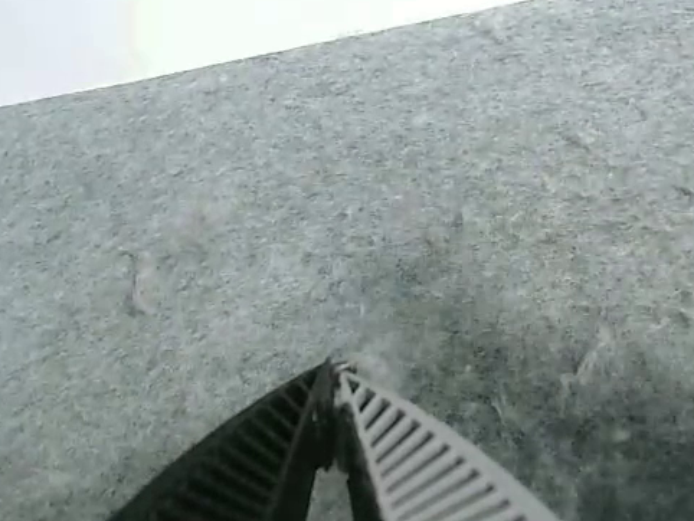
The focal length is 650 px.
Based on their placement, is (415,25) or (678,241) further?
(415,25)

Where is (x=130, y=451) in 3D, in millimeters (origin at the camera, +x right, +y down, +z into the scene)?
(-76, 67, 228)

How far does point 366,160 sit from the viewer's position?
0.33 metres

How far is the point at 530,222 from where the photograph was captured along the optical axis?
0.28 meters

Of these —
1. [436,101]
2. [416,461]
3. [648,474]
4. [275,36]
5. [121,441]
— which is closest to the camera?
[416,461]

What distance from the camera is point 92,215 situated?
0.34 m

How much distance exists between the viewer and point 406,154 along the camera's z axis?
0.33 metres

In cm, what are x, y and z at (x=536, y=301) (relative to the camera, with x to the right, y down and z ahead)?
(7.2, 1.6, 24.3)

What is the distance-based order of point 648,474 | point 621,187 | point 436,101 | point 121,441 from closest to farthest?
point 648,474 → point 121,441 → point 621,187 → point 436,101

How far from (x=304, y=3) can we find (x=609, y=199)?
0.785 ft

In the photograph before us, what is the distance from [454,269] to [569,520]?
10.9cm

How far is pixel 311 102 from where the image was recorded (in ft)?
1.25

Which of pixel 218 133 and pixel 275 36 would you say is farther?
pixel 275 36

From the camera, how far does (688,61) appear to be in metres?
0.34

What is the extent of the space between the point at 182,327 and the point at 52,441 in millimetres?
62

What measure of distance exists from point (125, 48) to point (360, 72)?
0.502 feet

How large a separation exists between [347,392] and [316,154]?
0.23 m

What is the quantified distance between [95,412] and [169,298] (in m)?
0.06

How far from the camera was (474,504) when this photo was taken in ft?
0.29

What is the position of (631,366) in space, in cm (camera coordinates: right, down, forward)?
(9.6, 3.6, 21.5)

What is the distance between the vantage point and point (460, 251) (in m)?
0.27

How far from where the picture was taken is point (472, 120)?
34.0cm

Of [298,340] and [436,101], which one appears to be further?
[436,101]
